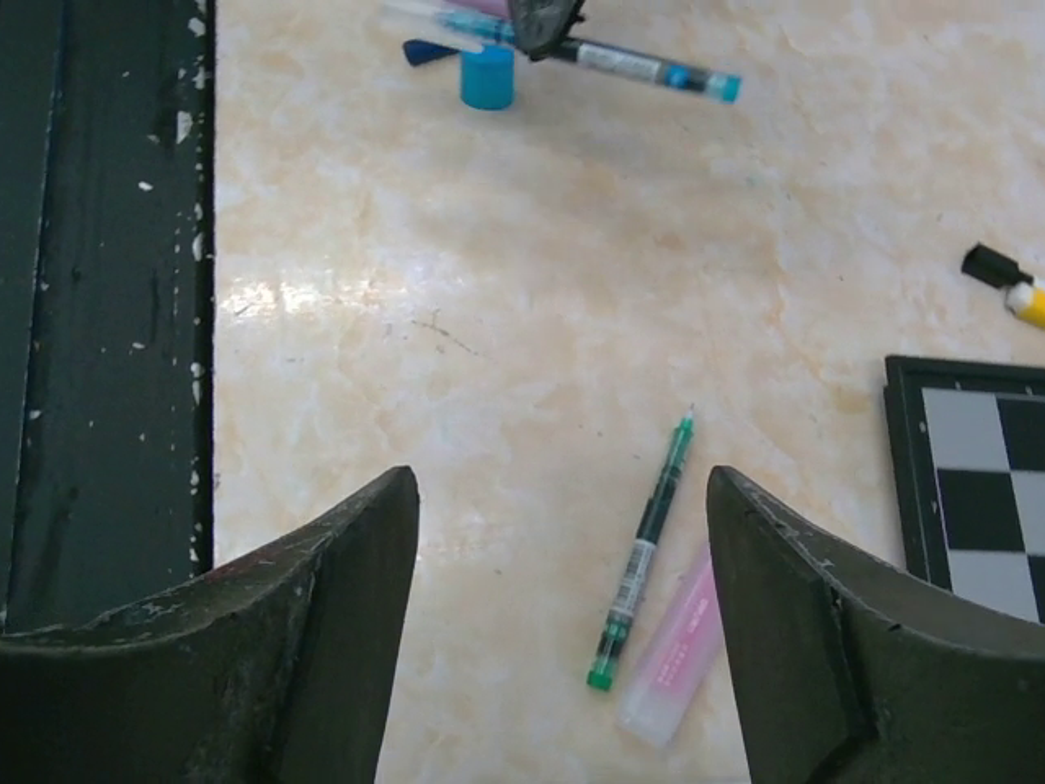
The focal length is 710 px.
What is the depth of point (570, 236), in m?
0.338
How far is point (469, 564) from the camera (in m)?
0.279
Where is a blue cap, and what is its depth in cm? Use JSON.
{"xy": [485, 66], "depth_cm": 33.3}
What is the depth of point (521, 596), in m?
0.278
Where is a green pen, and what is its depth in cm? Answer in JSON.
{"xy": [658, 505], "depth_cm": 29.0}
